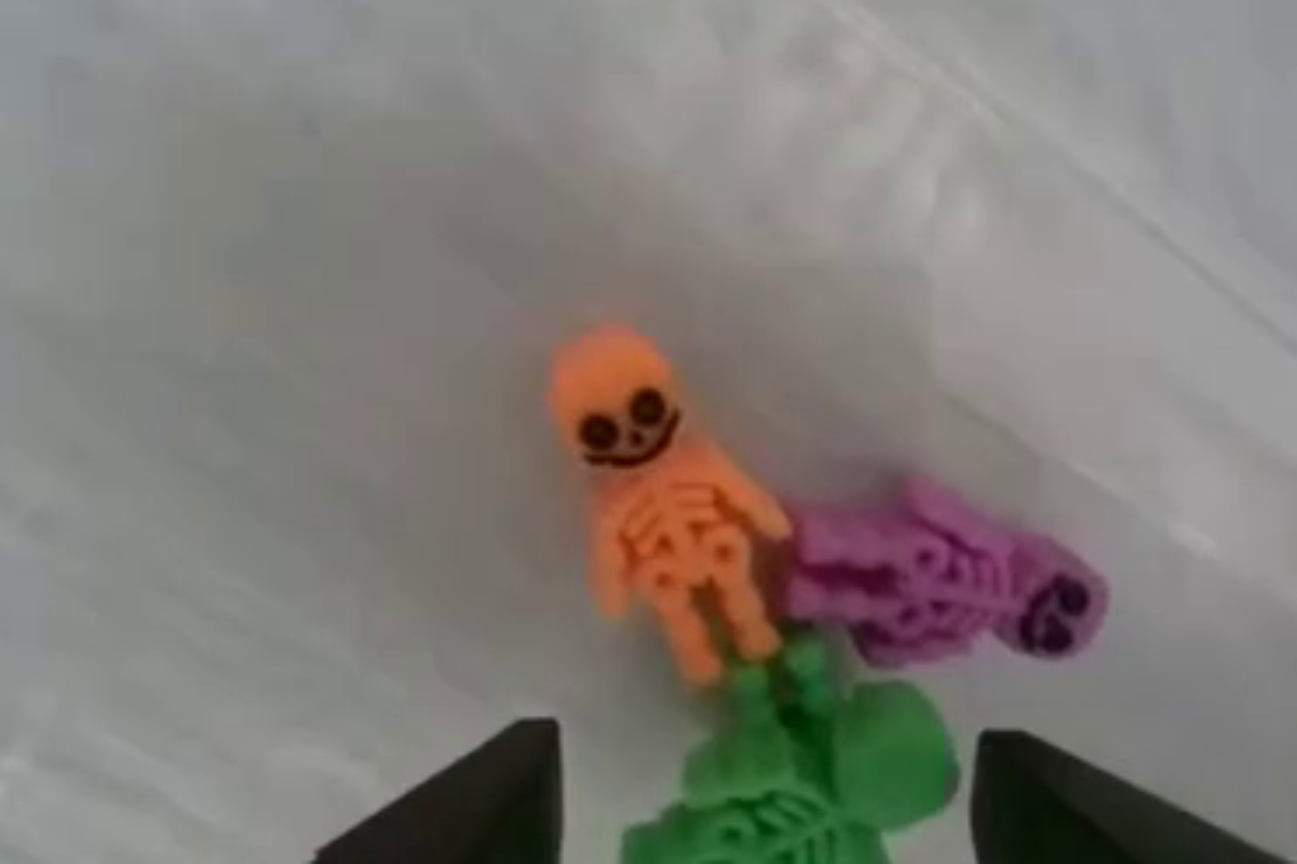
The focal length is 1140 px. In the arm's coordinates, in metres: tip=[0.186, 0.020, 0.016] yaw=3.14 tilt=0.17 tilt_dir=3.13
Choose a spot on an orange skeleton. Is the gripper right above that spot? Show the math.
Orange skeleton: pixel (665, 494)
Spot straight below the gripper: (769, 771)
Error right in the image ≈ -0.010 m
Error up in the image ≈ 0.027 m
Image right, in the arm's axes = (cos(yaw), sin(yaw)) = (cos(3.14), sin(3.14)) = (-1.000, 0.002)
Image up, in the arm's axes = (-sin(yaw), cos(yaw)) = (-0.002, -1.000)
Move = error right × image right + error up × image up = -0.010 × (-1.000, 0.002) + 0.027 × (-0.002, -1.000) = (0.010, -0.027) m
New position = tip + move = (0.186, 0.020) + (0.010, -0.027) = (0.196, -0.007) m
Distance to move = √(0.010² + (-0.027)²) = 0.029 m
Lined up (within 0.02 m)? 0.029 ≥ 0.02, so no
